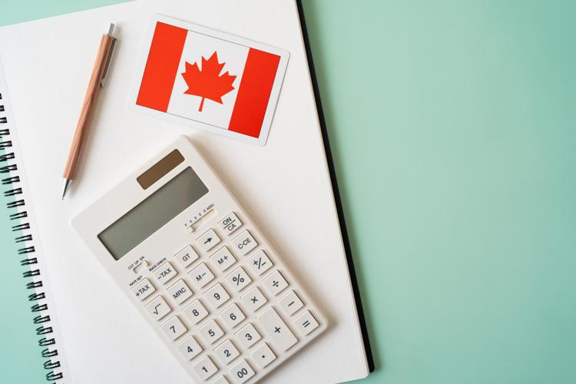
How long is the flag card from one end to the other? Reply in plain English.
I'd guess 0.110 metres.
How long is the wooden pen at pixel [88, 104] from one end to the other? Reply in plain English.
I'd guess 0.138 metres.
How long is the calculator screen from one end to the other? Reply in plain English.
I'd guess 0.087 metres.
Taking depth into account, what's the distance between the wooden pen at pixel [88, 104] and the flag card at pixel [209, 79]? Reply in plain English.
I'd say 0.094 metres.
